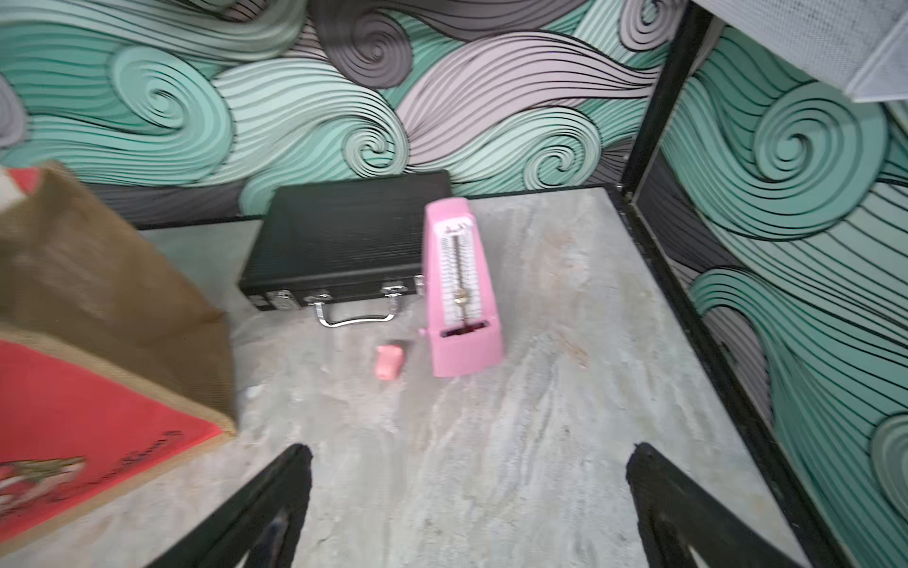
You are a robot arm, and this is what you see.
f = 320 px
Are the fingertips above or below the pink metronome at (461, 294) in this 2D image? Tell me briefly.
The fingertips appear below the pink metronome at (461, 294) in the 2D image.

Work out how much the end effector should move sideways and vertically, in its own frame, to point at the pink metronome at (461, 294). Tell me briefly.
Move 0.3 cm left and 7.8 cm down.

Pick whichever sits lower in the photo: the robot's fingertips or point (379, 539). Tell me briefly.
In the photo, point (379, 539) appears lower than the robot's fingertips.

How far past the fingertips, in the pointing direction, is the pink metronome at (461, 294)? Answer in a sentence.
Along the gripper's pointing direction, the pink metronome at (461, 294) lies ahead of the fingertips by 23.9 cm.

